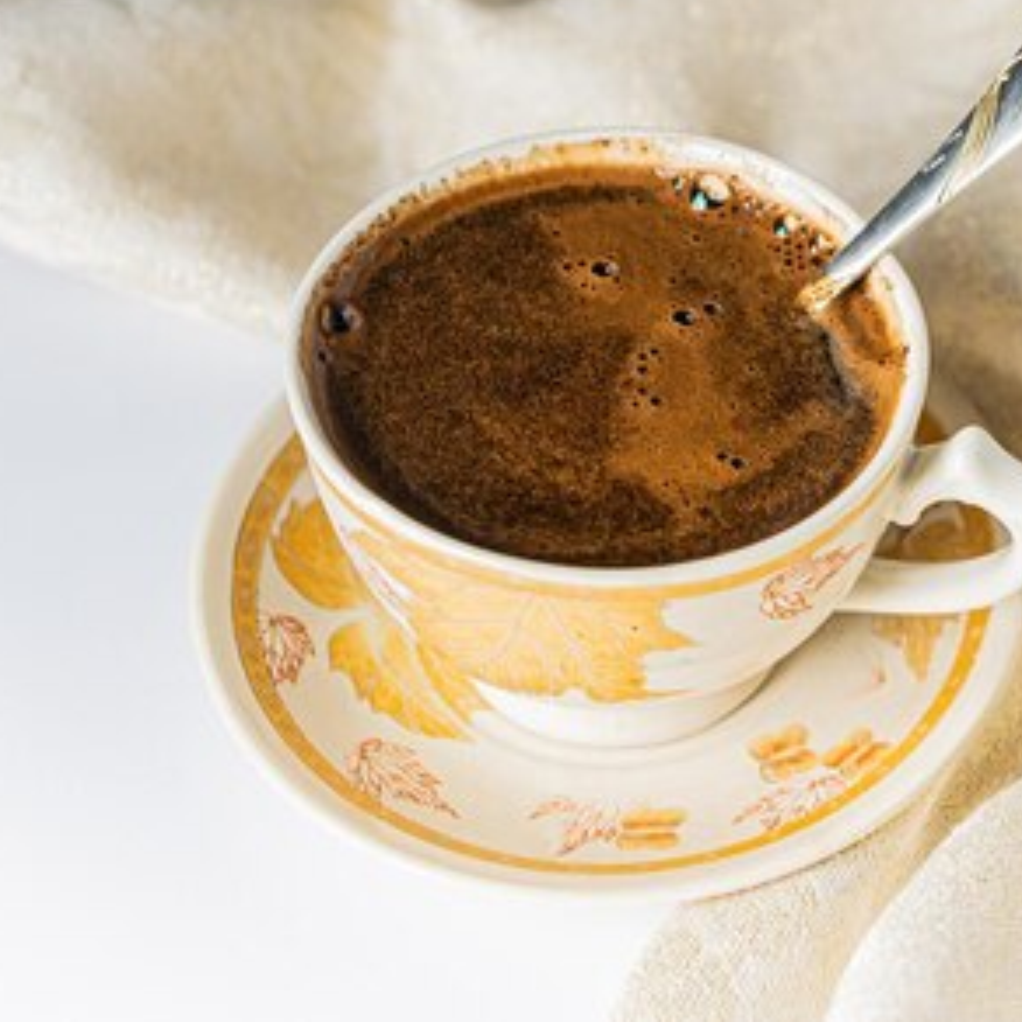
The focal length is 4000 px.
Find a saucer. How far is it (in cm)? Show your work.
Location: (561, 792)
Endpoints: (211, 673), (946, 757)
Size in pixels = sqrt((946 - 211)**2 + (757 - 673)**2) = 740 px
True size ~ 10.3 cm
Depth = focal length * true size / size in pixels = 4000 * 10.3 / 740 = 55.7 cm
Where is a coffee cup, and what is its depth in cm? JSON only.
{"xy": [673, 607], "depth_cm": 52.6}
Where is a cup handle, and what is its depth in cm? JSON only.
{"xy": [985, 491], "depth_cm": 55.4}
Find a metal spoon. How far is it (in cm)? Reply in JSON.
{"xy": [999, 117], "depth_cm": 56.6}
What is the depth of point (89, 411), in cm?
61.5
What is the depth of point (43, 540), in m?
0.592
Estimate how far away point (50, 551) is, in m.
0.590
